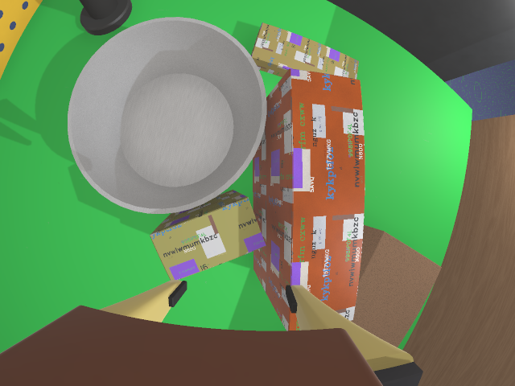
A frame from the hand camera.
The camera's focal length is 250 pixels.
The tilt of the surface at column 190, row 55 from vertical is 10°.
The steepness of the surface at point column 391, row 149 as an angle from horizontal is 0°.
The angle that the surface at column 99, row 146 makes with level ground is 82°.
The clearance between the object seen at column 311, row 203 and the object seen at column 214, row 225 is 1.3 centimetres.
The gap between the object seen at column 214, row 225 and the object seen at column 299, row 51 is 18.3 centimetres.
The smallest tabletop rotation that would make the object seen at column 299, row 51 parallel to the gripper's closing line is 13°.
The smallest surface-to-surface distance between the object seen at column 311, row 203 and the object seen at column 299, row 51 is 5.7 centimetres.
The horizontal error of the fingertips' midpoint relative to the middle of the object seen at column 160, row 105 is 14.1 centimetres.
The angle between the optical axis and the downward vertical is 12°.
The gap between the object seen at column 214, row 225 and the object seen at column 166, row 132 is 0.7 centimetres.
